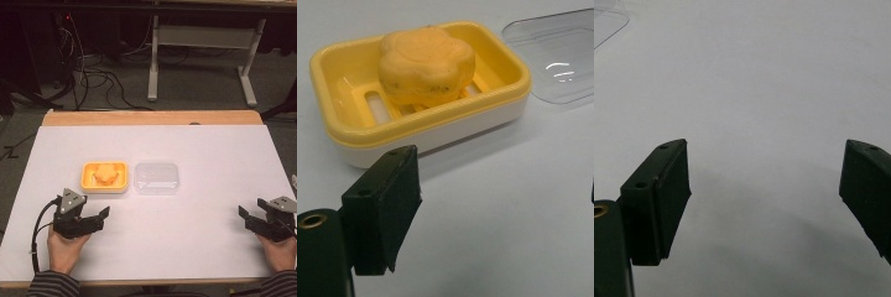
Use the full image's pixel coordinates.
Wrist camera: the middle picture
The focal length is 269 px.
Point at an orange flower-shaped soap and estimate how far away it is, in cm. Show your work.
Location: (426, 66)
Edges: (379, 79), (475, 54)
Size in the image = √((475 − 379)² + (79 − 54)²) = 99 px
Real size ≈ 6.3 cm
Distance from the camera = focal length × real size ÷ size in the image = 269 × 6.3 ÷ 99 = 17.1 cm
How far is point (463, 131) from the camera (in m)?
0.167
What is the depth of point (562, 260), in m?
0.139
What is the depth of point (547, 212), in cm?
15.5
